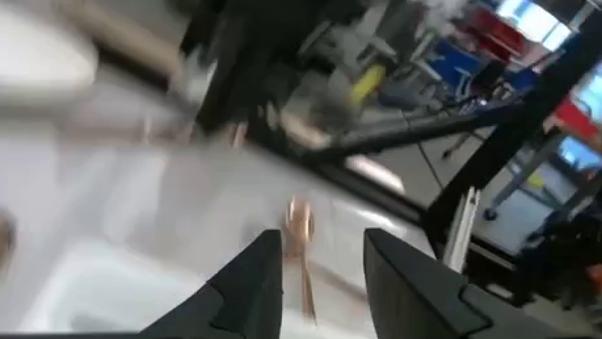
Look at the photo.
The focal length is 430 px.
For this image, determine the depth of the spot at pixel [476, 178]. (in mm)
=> The depth is 625 millimetres.
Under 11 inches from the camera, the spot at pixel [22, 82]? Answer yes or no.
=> No
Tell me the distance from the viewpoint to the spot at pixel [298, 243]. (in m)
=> That's 0.464 metres.
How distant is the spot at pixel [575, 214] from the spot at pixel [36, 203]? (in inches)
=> Around 31.3 inches, point to point.
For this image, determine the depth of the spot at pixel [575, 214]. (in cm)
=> About 73.9 centimetres.
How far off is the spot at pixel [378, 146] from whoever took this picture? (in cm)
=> Looks like 60.8 centimetres.
